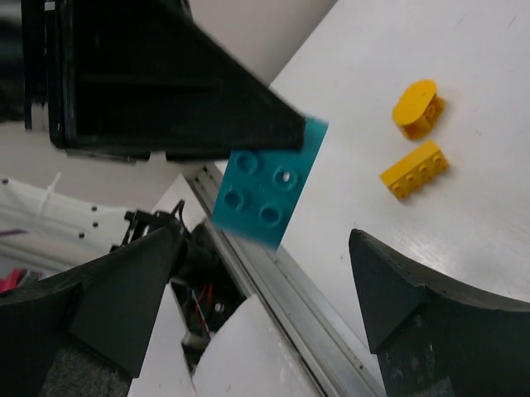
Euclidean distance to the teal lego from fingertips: 2.8cm
